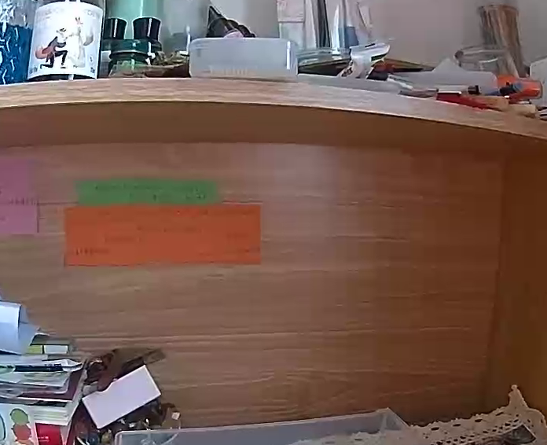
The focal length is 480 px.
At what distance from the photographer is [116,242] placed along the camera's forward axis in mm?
483

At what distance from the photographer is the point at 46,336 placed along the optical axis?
0.452 m

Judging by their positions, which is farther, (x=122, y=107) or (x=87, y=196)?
(x=87, y=196)

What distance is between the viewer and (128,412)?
1.371 ft

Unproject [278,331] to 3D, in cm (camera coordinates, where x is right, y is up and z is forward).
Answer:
(0.6, -12.1, 53.0)

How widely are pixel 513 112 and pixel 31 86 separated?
33.9 cm

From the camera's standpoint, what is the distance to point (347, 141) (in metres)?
0.487

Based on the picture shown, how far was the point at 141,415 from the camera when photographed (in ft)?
1.436

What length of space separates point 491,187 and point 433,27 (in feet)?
0.716

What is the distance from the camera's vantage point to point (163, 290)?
498 millimetres

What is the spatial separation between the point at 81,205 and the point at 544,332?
1.735 ft

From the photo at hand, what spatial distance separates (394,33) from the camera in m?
0.555

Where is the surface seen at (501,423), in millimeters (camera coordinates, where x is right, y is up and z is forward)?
(280, -228, 499)

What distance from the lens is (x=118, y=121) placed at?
34.9 cm

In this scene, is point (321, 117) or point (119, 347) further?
point (119, 347)

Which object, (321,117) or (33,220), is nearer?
(321,117)

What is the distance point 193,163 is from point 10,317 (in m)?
0.239

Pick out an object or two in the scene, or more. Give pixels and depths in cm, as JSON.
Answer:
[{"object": "wooden shelf", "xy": [171, 106], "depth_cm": 29.9}]
